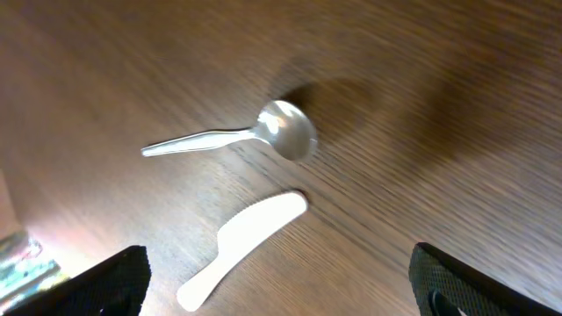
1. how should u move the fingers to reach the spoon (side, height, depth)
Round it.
Left: 0cm, up: 3cm and forward: 5cm
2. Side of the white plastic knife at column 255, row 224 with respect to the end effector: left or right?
Left
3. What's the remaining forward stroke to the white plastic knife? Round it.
6cm
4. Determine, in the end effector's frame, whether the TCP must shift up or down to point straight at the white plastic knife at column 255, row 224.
Down
